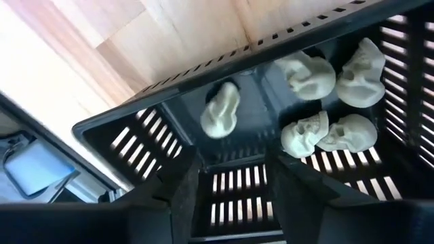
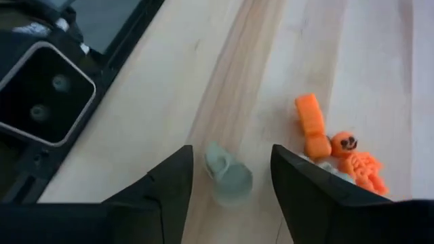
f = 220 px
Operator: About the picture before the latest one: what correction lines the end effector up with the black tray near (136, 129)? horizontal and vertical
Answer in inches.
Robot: Move 2.2 in left and 0.2 in up to align with the black tray near (136, 129).
